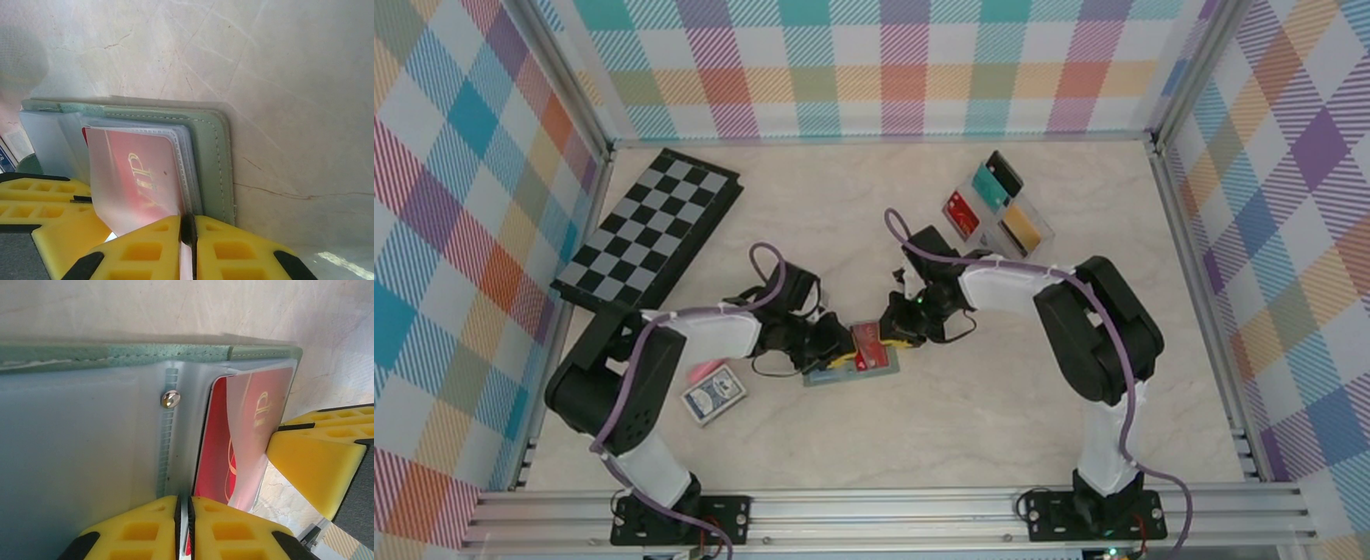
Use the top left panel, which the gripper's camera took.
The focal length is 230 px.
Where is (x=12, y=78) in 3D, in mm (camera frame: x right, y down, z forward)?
(-123, -45, 162)

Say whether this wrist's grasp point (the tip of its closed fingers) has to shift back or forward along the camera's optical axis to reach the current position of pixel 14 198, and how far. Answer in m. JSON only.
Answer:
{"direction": "forward", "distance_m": 0.025}

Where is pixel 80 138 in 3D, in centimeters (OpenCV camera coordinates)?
(-5.7, -0.1, 12.4)

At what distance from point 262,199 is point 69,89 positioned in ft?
0.357

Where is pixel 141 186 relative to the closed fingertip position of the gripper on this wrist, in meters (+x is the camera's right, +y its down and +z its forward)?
(-0.019, -0.016, 0.004)

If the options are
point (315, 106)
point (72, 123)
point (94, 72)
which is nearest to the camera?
point (315, 106)

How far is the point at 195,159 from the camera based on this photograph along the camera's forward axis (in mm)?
80

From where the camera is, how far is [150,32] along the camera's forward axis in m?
0.076

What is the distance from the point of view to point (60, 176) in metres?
0.151

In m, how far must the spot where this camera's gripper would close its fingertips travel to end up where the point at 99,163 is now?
0.050

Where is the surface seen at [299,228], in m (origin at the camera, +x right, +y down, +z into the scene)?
(0.037, 0.028, 0.072)

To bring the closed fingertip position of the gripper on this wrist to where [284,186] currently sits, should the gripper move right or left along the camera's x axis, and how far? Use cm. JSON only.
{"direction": "right", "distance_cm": 2.9}

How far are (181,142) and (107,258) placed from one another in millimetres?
40

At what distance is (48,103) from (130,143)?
8.1 centimetres

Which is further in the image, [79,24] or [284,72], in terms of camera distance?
[79,24]

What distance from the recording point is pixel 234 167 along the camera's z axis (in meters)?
0.078

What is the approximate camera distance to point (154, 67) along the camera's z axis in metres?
0.081

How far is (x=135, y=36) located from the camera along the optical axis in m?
0.080

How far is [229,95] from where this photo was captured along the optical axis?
0.068 metres

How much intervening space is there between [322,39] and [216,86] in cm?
2.9

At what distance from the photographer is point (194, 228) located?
0.080 meters

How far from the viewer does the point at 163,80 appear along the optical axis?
8.0 centimetres

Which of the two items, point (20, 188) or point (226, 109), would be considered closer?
point (226, 109)

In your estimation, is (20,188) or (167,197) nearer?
(167,197)

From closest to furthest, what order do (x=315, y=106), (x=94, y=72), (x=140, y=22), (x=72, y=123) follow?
(x=315, y=106) → (x=140, y=22) → (x=94, y=72) → (x=72, y=123)

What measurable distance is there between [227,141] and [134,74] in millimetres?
45

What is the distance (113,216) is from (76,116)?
0.055 m
